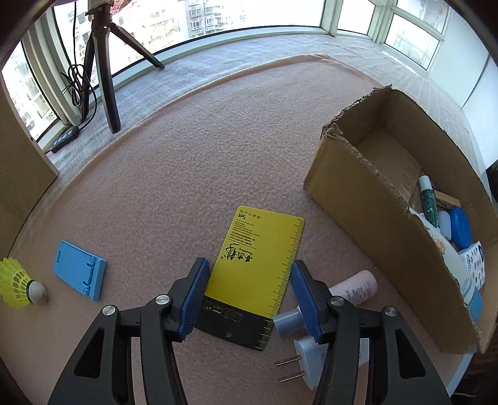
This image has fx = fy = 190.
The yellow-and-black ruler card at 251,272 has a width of 5.0 cm.
